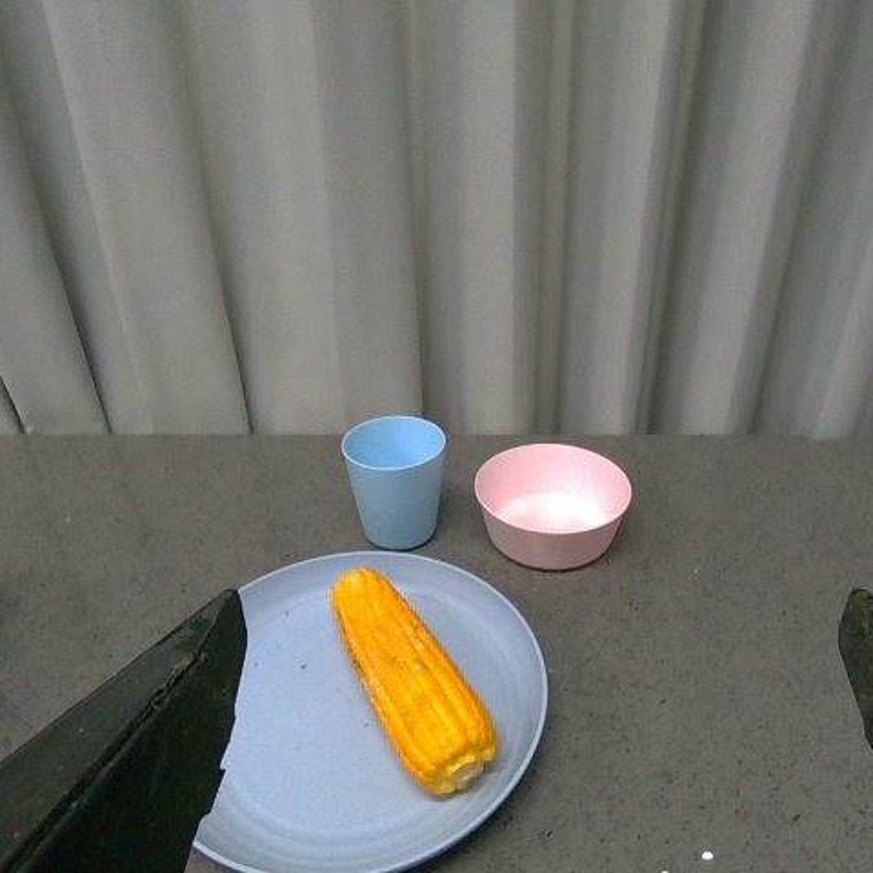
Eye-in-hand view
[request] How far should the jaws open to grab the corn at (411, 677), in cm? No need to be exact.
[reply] Just about 5 cm.
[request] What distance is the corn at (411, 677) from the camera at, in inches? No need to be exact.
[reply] The depth is 15 in.
